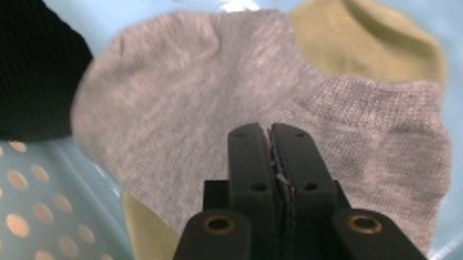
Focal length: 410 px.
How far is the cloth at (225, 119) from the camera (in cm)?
15.3
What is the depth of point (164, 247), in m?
0.16
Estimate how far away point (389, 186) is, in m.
0.14
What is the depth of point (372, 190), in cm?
13.9
